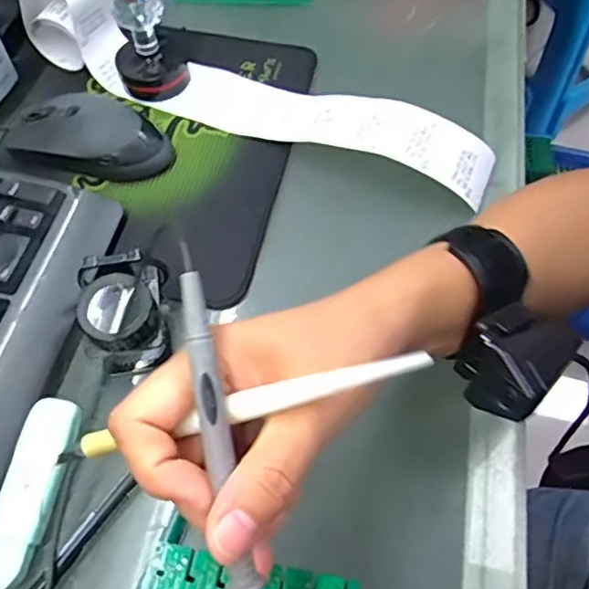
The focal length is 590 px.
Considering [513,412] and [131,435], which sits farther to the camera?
[513,412]

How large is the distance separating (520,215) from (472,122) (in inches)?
7.40

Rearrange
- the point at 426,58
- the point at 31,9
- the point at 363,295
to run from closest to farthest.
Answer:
the point at 363,295
the point at 31,9
the point at 426,58

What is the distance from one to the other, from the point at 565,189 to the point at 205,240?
0.225 m

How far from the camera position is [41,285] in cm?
35.4

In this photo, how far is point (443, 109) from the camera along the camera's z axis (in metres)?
0.515

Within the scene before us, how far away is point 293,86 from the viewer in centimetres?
46.2

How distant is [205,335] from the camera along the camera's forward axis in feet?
0.683

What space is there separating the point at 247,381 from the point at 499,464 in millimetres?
177

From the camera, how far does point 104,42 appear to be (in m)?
0.456

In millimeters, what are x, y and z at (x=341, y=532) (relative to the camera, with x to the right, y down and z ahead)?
(24, 118, 302)

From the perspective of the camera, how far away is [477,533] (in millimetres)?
309

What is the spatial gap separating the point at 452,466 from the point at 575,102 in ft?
4.289

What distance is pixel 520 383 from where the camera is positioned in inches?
10.29

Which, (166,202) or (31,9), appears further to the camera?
(31,9)

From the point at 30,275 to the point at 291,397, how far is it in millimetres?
215

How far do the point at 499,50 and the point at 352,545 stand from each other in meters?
0.410

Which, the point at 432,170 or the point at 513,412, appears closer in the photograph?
the point at 513,412

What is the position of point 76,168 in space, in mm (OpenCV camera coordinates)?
(-153, -89, 416)

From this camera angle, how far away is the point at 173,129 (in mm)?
445

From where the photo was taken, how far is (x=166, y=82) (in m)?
0.456

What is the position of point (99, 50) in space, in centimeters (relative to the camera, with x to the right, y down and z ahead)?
(-15.1, -18.8, 45.2)

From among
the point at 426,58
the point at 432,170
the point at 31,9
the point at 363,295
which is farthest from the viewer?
the point at 426,58
